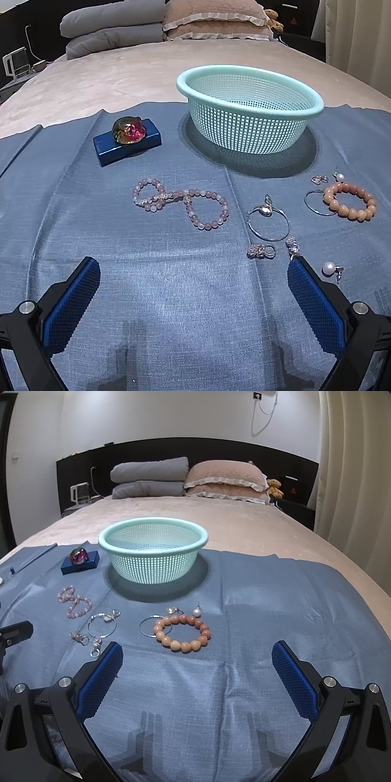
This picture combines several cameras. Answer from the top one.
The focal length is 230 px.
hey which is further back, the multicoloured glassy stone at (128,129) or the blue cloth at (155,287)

The multicoloured glassy stone

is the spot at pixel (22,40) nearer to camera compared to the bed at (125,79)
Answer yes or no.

No

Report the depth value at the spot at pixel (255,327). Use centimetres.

15.2 centimetres

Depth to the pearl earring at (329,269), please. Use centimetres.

17.3 centimetres

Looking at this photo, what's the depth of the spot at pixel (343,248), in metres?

0.195 metres

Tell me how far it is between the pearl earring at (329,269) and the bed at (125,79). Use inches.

24.3 inches

